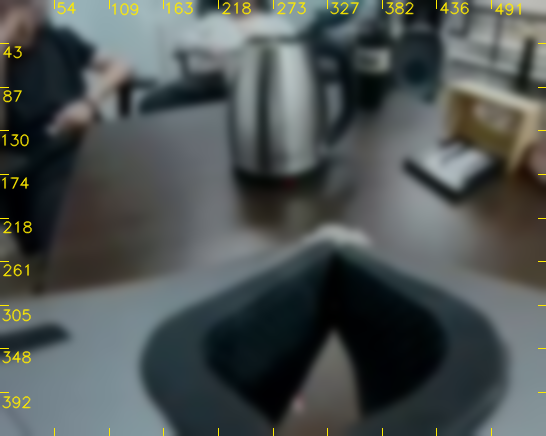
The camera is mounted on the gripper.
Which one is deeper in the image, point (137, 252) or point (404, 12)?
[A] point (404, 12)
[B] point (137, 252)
A
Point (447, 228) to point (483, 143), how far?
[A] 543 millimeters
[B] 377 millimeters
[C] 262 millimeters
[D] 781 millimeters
C
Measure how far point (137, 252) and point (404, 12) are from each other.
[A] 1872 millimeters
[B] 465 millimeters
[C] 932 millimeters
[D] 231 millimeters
A
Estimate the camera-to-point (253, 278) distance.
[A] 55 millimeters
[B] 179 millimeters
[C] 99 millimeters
C
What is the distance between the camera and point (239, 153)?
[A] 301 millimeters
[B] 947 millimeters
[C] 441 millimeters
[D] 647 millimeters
C
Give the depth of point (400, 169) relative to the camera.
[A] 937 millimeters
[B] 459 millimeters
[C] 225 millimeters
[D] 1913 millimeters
B
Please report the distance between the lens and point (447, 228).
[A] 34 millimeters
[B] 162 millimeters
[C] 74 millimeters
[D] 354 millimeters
D
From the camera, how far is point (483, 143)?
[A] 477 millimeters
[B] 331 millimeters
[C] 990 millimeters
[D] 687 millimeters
A
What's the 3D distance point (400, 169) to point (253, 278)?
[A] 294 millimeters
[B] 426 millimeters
B
